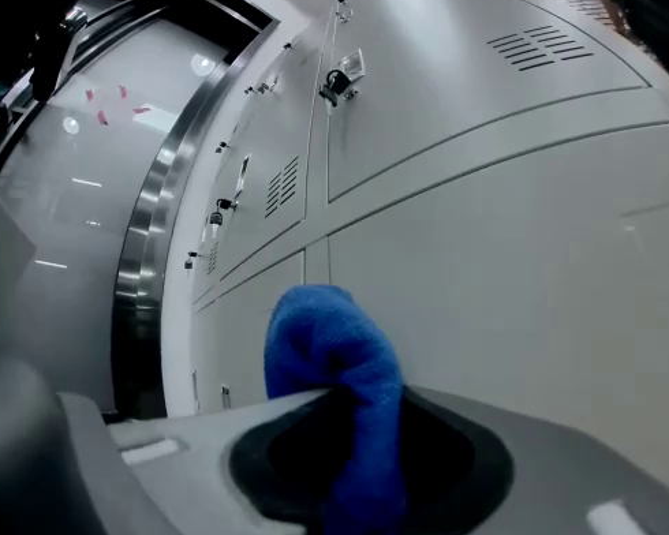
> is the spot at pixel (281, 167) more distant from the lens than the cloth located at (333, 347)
yes
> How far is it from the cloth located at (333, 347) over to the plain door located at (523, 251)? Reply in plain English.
About 9.7 cm.
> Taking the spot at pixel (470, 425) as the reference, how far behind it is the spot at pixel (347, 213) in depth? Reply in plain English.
10.8 cm farther.
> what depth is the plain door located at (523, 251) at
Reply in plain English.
Approximately 7.0 cm.
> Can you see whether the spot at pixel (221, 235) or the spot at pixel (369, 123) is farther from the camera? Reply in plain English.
The spot at pixel (221, 235) is deeper.
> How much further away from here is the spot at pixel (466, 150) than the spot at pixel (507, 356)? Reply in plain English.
Estimated 3.3 cm.
